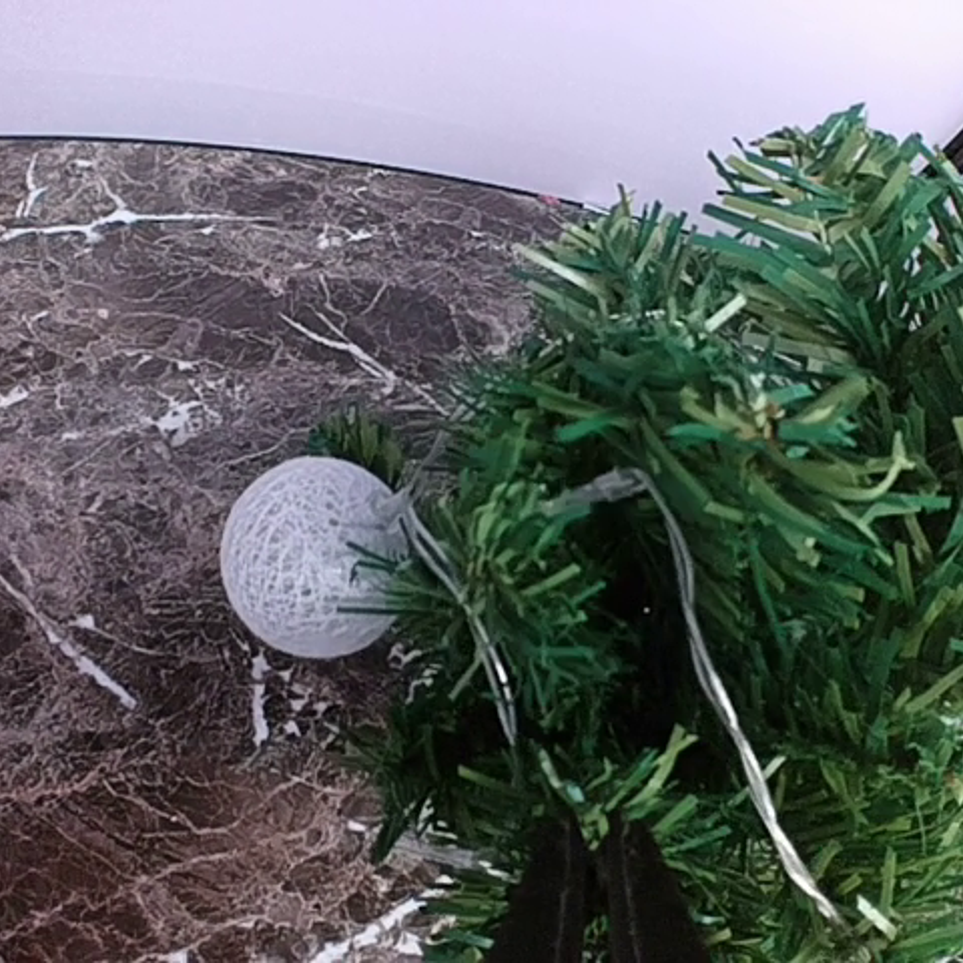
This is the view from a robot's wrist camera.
Tearing strips off a print of this image starting at its top, which of the foliage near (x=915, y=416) or the white ball is torn away first?
A: the white ball
B: the foliage
Answer:
B
Which side edge of the image is the foliage close to, left or right?
A: right
B: left
Answer:
A
An arrow drawn on the photo from the white ball to the foliage points which way horizontally, left or right?
A: left
B: right
Answer:
B
Would nudging the white ball a little to the right in the camera's view make the gap between the white ball and the gripper larger or smaller?
A: larger
B: smaller
Answer:
B
